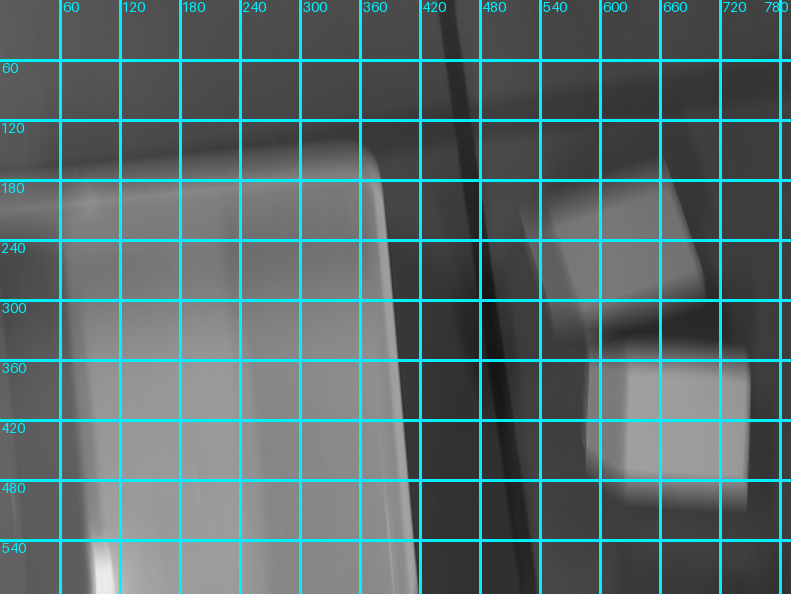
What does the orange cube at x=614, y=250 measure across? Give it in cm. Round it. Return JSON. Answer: {"value_cm": 8}
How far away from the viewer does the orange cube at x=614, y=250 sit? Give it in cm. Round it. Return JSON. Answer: {"value_cm": 32}
